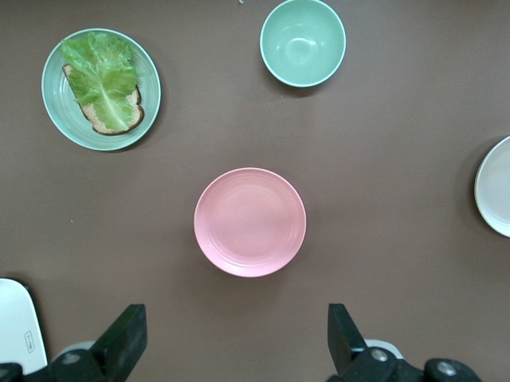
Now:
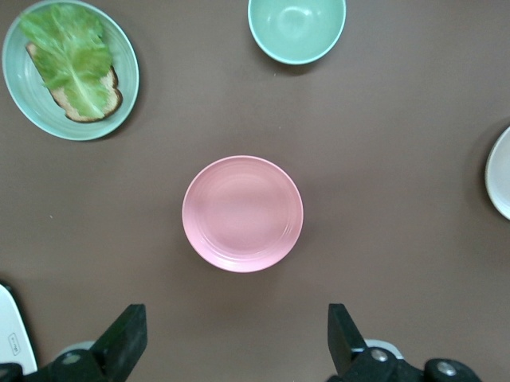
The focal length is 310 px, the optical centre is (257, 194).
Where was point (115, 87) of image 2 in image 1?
[138, 103]
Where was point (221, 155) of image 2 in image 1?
[232, 167]
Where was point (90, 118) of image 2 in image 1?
[115, 131]
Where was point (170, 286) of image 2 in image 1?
[180, 289]
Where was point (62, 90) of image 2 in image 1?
[91, 105]
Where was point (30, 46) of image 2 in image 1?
[66, 67]
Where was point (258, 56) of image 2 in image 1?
[267, 80]
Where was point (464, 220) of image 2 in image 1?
[456, 232]
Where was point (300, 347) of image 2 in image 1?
[301, 353]
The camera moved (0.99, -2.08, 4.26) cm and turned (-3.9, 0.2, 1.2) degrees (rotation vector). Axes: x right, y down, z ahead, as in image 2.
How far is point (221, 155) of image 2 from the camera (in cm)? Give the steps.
Same point in image 1: (232, 167)
Lens distortion: small
Corrected for the turn = (232, 167) rotated by (3.9, -0.2, -1.2) degrees = (230, 146)
Parallax in x = 230 - 221 = 9 px, too small to triangulate
Depth by eye ~ 50.8 cm
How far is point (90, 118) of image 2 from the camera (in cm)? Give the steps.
Same point in image 1: (115, 131)
Lens distortion: small
Corrected for the turn = (115, 131) rotated by (3.9, -0.2, -1.2) degrees = (110, 112)
Parallax in x = 110 - 90 = 20 px
Pixels from centre = 110 - 257 = -147 px
Depth = (focal length * move right - pixels from centre * move ahead) / parallax = (310 * 0.99 - (-147) * 4.26) / 20 = (306.9 - (-626.22)) / 20 = 933.12 / 20 = 46.7 cm
